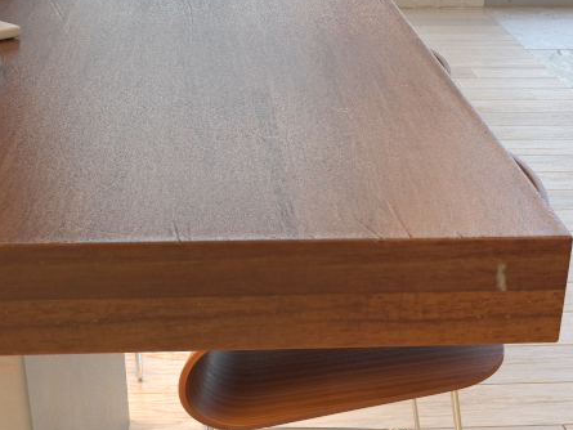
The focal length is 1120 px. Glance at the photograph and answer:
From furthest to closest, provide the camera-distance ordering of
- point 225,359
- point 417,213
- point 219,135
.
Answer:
1. point 225,359
2. point 219,135
3. point 417,213

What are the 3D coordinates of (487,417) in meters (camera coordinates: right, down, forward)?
(0.41, 0.41, 2.26)

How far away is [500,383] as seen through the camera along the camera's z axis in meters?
2.40

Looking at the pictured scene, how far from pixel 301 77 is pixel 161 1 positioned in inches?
15.0

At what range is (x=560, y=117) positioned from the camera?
4.34 m

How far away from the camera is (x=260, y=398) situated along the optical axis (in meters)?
1.18

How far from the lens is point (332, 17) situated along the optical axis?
1.30 meters

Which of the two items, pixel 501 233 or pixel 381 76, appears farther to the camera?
pixel 381 76

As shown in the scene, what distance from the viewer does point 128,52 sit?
1131 millimetres

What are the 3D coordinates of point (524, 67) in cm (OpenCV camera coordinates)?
(104, -63, 509)

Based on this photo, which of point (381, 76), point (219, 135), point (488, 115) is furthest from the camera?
point (488, 115)

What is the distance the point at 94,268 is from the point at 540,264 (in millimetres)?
270

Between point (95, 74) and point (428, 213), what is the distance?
1.43 ft

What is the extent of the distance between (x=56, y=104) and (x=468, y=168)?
1.15 feet

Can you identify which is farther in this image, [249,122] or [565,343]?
[565,343]

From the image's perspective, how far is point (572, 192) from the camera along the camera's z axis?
11.7 ft

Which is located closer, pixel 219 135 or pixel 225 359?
pixel 219 135

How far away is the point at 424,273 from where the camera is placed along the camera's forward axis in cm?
69

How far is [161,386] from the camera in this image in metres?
2.38

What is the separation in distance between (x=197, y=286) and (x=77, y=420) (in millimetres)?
814

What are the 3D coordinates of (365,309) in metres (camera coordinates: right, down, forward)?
(0.05, 0.06, 0.70)

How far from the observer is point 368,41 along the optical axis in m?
1.18

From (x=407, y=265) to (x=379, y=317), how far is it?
0.04m
